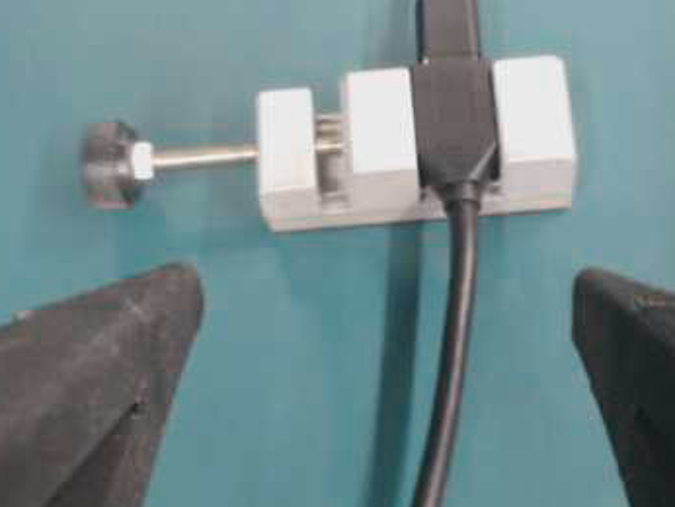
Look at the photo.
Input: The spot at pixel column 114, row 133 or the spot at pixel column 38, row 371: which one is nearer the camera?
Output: the spot at pixel column 38, row 371
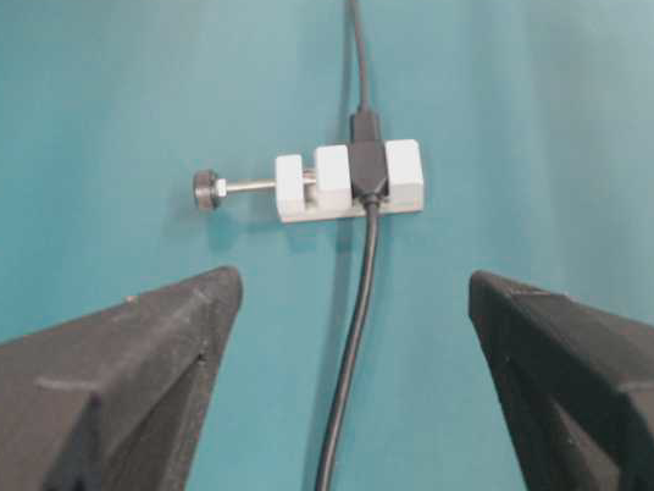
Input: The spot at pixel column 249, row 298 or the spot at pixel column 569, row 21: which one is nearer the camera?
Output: the spot at pixel column 249, row 298
